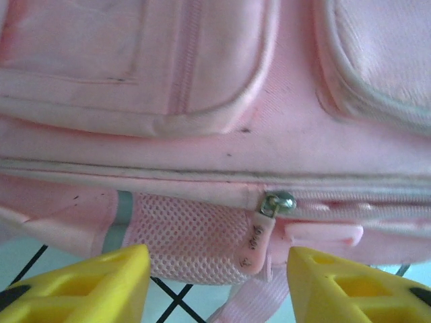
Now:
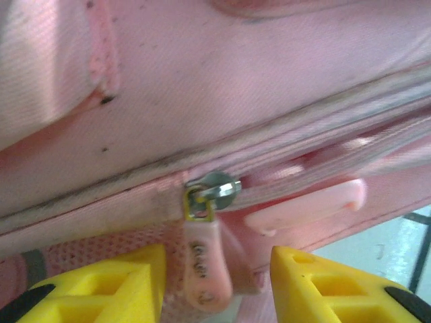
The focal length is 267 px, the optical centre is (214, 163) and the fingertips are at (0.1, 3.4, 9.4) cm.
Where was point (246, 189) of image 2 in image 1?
[298, 207]
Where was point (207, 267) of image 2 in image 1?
[258, 244]
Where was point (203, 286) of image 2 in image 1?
[249, 254]
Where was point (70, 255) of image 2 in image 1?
[155, 207]
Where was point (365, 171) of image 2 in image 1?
[366, 224]
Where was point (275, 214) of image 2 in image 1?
[306, 229]
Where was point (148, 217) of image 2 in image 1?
[236, 202]
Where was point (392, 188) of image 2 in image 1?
[376, 244]
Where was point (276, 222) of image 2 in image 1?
[305, 234]
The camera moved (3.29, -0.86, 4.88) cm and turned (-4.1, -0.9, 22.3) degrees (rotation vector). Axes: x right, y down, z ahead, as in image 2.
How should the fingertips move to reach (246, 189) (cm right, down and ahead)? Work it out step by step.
Match in image 1: (298, 207)
Lens distortion: small
With the camera's turn undone = (298, 207) rotated by (4.1, 0.9, -22.3) degrees = (309, 152)
Disparity in x = 309 - 246 = 63 px
Pixels from centre = 309 - 214 = 95 px
Depth = (focal length · move right - pixels from centre · move ahead) / disparity = (267 · 3.29 - 95 · 4.88) / 63 = (878.43 - 463.6) / 63 = 414.83 / 63 = 6.6 cm
Right of the camera = (x - centre x) · depth / focal length = (246 - 214) · 6.6 / 267 = 0.8 cm
Down from the camera = (y - centre y) · depth / focal length = (189 - 163) · 6.6 / 267 = 0.6 cm
Offset = (right, down, depth) - fingertips = (0.8, 0.6, 6.6) - (0.1, 3.4, 9.4) = (0.7, -2.8, -2.8) cm
Between the fingers? no
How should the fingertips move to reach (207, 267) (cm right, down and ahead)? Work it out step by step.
Match in image 1: (258, 244)
Lens distortion: small
With the camera's turn undone = (258, 244) rotated by (4.1, 0.9, -22.3) degrees = (285, 201)
Disparity in x = 285 - 207 = 78 px
Pixels from centre = 285 - 214 = 71 px
Depth = (focal length · move right - pixels from centre · move ahead) / disparity = (267 · 3.29 - 71 · 4.88) / 78 = (878.43 - 346.48) / 78 = 531.95 / 78 = 6.8 cm
Right of the camera = (x - centre x) · depth / focal length = (207 - 214) · 6.8 / 267 = -0.2 cm
Down from the camera = (y - centre y) · depth / focal length = (267 - 163) · 6.8 / 267 = 2.6 cm
Offset = (right, down, depth) - fingertips = (-0.2, 2.6, 6.8) - (0.1, 3.4, 9.4) = (-0.3, -0.8, -2.6) cm
Between the fingers? maybe
